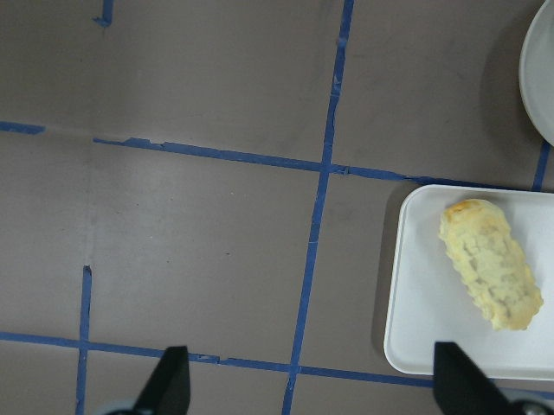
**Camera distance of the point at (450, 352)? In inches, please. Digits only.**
5.3

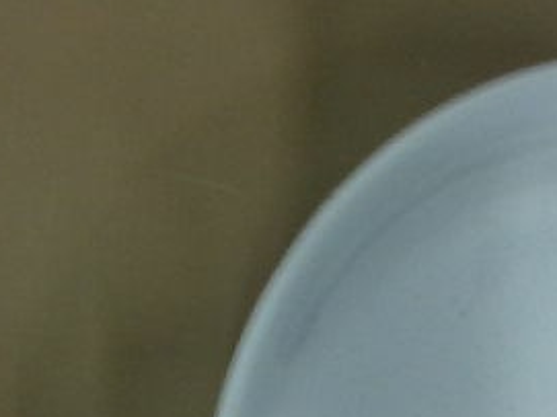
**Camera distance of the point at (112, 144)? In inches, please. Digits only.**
8.3

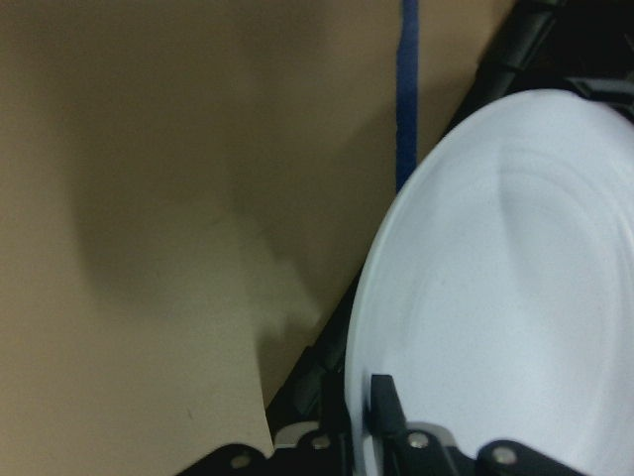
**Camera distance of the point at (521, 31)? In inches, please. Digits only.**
7.0

